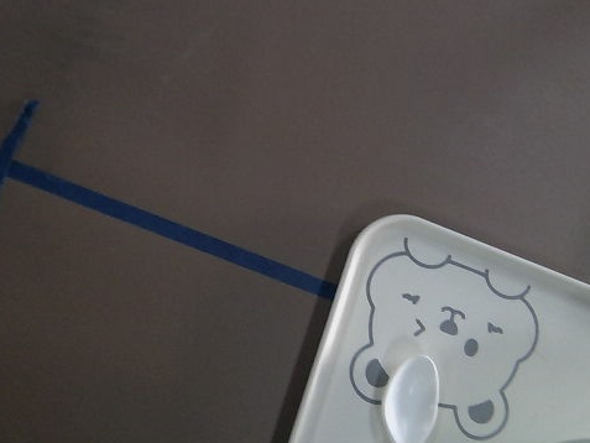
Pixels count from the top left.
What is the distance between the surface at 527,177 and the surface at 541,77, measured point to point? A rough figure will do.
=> 7 centimetres
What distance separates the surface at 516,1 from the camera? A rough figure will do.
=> 38 centimetres
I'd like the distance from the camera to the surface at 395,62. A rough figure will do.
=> 36 centimetres
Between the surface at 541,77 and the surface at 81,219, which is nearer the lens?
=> the surface at 81,219
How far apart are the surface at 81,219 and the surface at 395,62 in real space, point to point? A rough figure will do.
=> 21 centimetres
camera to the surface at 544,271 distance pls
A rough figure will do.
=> 36 centimetres
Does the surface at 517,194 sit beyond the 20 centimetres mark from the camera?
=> yes
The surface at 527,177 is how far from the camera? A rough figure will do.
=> 37 centimetres
